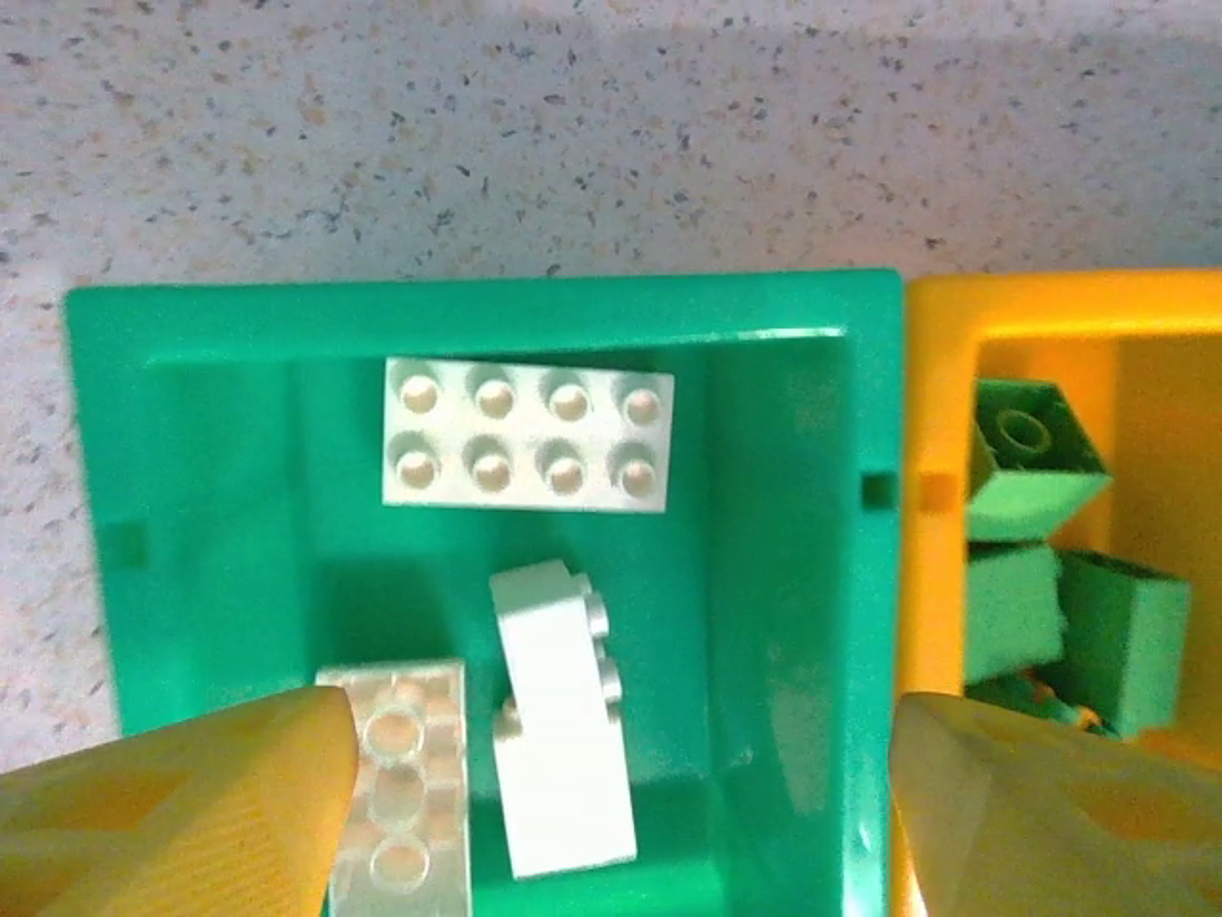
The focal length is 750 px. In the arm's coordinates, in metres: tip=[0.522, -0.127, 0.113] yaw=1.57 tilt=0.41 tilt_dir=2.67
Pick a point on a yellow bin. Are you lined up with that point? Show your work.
Yellow bin: at (1165, 447)
Where the gripper would land: (559, 579)
Error right in the picture ≈ 0.155 m
Error up in the picture ≈ 0.025 m
Picture right, in the arm's axes = (cos(yaw), sin(yaw)) = (cos(1.57), sin(1.57)) = (0.001, 1.000)
Picture up, in the arm's axes = (-sin(yaw), cos(yaw)) = (-1.000, 0.001)
Move = error right × picture right + error up × picture up = 0.155 × (0.001, 1.000) + 0.025 × (-1.000, 0.001) = (-0.025, 0.155) m
New position = tip + move = (0.522, -0.127) + (-0.025, 0.155) = (0.497, 0.028) m
Distance to move = √((-0.025)² + 0.155²) = 0.157 m
Lined up (within 0.02 m)? 0.157 ≥ 0.02, so no
